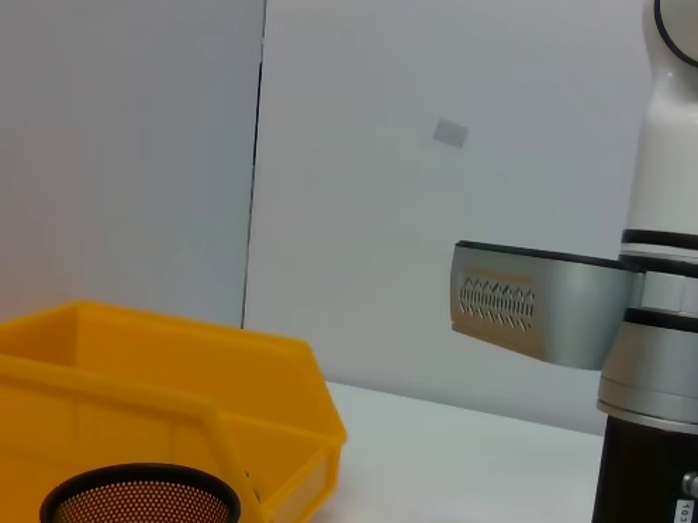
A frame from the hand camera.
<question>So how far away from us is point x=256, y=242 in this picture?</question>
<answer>34.8 in</answer>
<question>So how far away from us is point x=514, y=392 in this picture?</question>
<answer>32.9 in</answer>
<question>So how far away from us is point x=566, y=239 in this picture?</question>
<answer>31.5 in</answer>
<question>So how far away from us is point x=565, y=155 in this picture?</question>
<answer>31.1 in</answer>
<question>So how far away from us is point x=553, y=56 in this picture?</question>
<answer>30.7 in</answer>
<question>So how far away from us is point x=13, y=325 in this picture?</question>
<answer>21.5 in</answer>
